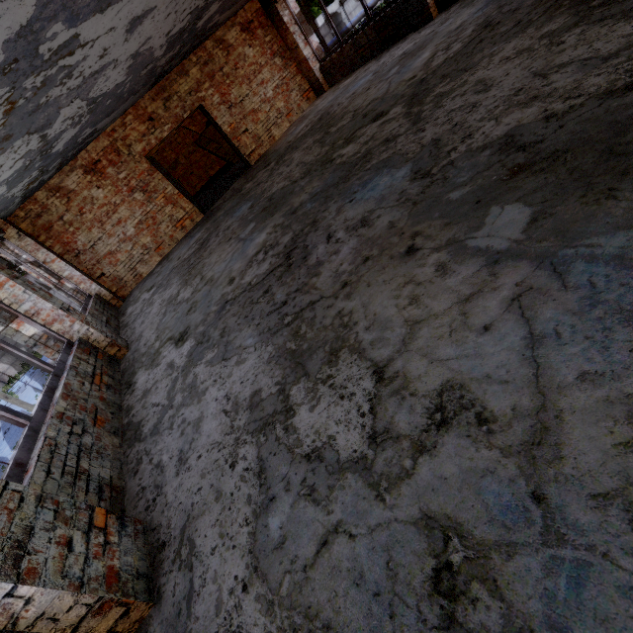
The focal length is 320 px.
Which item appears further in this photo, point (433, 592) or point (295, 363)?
point (295, 363)

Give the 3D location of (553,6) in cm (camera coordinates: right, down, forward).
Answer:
(264, -345, 352)

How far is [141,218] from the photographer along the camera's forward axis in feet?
31.0

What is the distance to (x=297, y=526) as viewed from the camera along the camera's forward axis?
1.51 meters

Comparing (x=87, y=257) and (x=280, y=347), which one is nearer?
(x=280, y=347)

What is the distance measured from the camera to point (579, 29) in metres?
2.85

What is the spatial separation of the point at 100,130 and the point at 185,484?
968 cm

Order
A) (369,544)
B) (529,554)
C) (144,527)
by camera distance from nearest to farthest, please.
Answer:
(529,554) → (369,544) → (144,527)

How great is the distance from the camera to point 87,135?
7766mm

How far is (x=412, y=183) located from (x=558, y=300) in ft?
6.33

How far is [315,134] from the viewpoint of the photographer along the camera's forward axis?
739cm

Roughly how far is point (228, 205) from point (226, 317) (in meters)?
5.89

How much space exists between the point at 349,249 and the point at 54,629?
9.68 ft

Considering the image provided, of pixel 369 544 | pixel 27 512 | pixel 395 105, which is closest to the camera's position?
pixel 369 544

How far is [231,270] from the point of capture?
4707 mm

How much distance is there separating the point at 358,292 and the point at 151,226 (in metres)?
9.34

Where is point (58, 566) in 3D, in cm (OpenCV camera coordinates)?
(-127, 123, 156)

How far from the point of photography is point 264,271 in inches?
152

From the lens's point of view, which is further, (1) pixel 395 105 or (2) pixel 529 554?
(1) pixel 395 105

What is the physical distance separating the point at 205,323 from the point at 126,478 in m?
1.81

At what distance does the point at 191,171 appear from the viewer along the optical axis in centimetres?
1781

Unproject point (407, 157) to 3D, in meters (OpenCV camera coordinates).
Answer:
(0.98, -1.69, 3.38)

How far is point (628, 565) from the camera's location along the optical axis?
0.85 m
